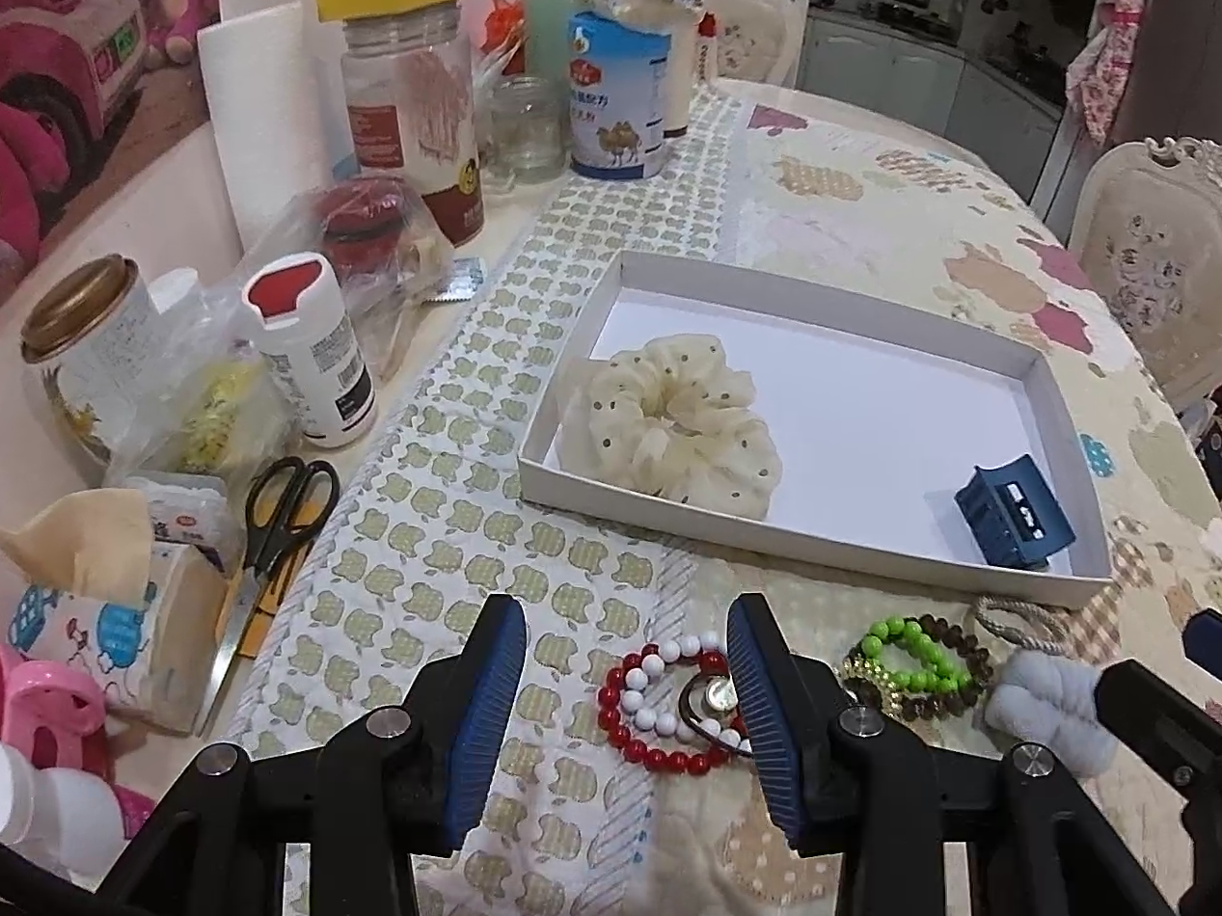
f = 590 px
Question: If the robot picked up the white bottle, would it need to carry it left or right to reach the cream dotted scrunchie?
Answer: Right.

Question: Based on the photo, is the cream dotted scrunchie too wide to grip with fingers that open to 20 cm? (Y/N)
Answer: N.

